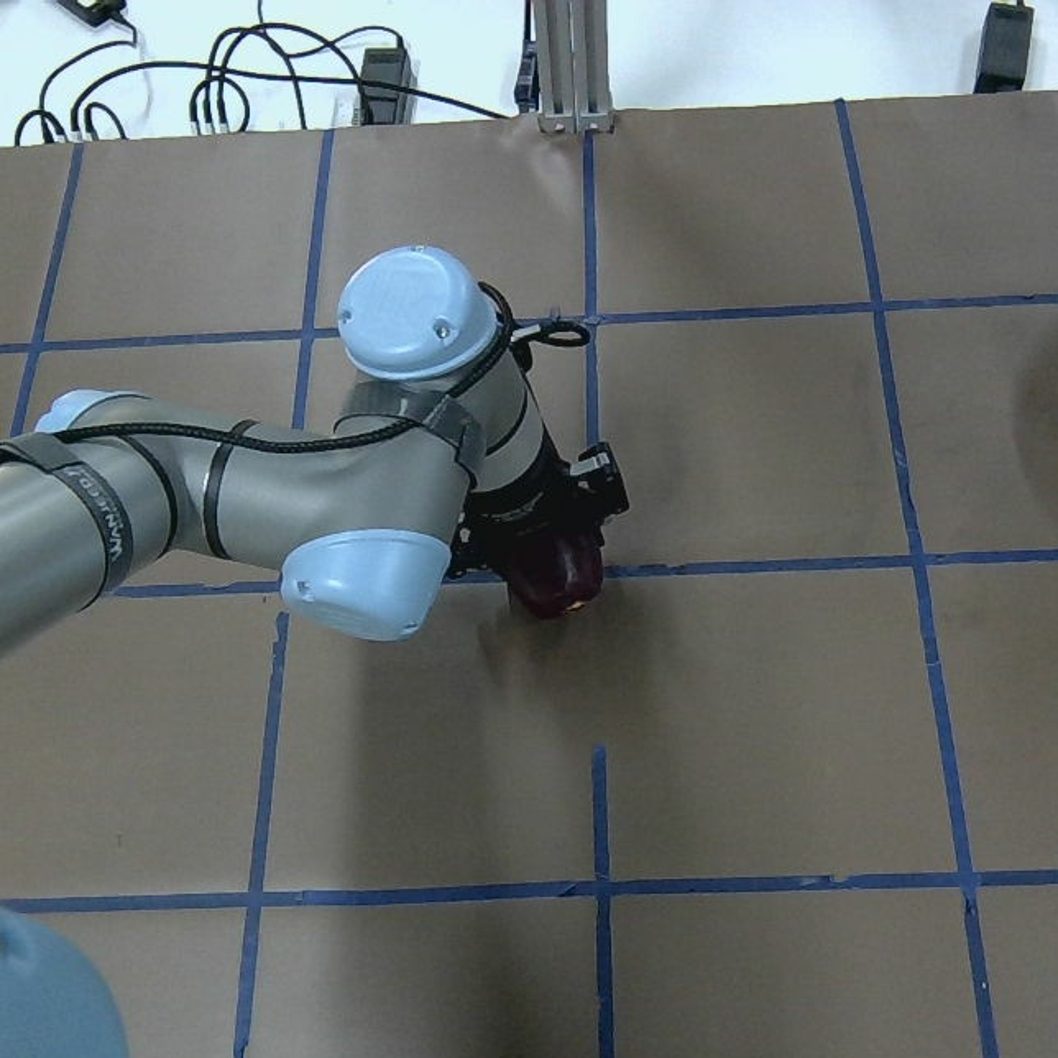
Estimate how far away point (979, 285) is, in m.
0.979
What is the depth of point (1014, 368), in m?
0.941
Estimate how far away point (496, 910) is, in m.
0.780
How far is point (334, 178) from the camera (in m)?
1.062
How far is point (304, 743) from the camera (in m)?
0.839
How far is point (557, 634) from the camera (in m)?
0.864
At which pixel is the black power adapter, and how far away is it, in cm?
(378, 105), 116.9 cm
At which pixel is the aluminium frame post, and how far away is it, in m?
(572, 36), 0.972 m
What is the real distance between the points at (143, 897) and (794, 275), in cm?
71.6
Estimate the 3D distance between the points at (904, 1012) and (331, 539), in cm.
48.3
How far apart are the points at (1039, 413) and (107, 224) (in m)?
0.834
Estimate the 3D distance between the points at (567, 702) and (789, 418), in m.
0.301
